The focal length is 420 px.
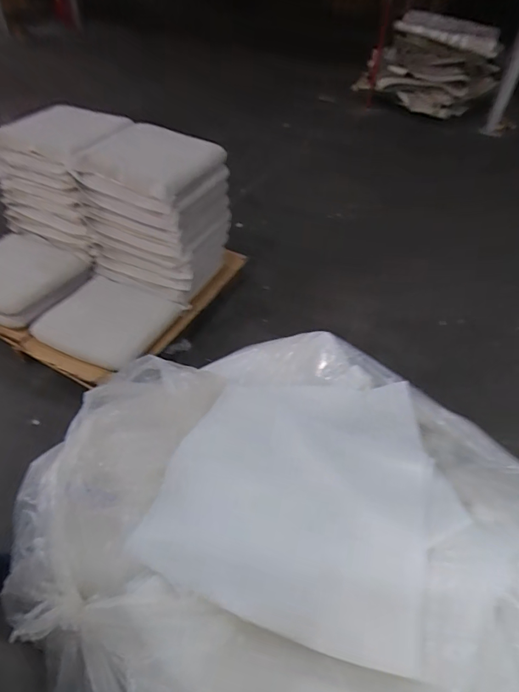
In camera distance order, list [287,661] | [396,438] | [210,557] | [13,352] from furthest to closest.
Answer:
[13,352]
[396,438]
[210,557]
[287,661]

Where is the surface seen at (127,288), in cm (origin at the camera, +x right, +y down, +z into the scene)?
(-57.2, -25.1, 182.1)

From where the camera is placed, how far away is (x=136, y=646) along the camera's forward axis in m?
0.692

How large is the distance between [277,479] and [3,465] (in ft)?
3.292

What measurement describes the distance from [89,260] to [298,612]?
62.90 inches

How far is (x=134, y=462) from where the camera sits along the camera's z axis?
90.2cm

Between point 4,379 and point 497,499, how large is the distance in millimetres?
1624

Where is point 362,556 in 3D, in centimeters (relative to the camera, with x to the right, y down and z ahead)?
(19.3, 39.3, 78.6)

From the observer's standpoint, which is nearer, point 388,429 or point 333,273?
point 388,429

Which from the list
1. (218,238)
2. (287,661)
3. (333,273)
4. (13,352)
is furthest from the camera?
(333,273)

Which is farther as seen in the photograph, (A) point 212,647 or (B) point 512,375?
(B) point 512,375

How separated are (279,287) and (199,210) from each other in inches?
26.88

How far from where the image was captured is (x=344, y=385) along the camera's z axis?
46.19 inches

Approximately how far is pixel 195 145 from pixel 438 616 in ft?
5.614

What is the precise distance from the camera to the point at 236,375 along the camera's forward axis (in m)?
1.211

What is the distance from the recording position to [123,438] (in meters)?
0.939

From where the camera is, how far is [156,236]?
5.286 ft

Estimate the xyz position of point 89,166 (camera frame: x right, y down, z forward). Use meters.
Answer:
(-0.623, -0.656, 1.538)

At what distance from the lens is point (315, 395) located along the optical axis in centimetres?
116.6

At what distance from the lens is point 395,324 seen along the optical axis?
2.120 m

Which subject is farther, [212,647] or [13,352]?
[13,352]

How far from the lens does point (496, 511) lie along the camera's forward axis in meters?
0.765

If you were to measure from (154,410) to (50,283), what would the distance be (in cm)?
120.6
